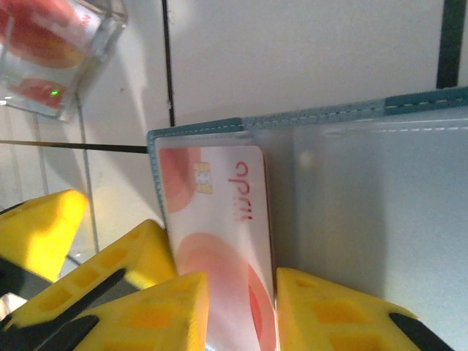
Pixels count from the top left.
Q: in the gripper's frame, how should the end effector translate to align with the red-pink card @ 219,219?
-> 0.3 inches left, 0.6 inches up
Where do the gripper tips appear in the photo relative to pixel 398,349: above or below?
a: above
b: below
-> a: above
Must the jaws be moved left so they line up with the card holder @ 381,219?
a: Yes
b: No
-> b: No
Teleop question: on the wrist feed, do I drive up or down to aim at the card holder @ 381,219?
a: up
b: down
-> a: up
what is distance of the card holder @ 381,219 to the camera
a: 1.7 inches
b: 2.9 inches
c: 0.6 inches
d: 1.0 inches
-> b: 2.9 inches
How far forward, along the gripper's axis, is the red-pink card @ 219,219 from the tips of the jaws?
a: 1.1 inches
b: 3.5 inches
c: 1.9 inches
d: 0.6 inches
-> d: 0.6 inches
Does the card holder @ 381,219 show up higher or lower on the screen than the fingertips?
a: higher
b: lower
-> a: higher
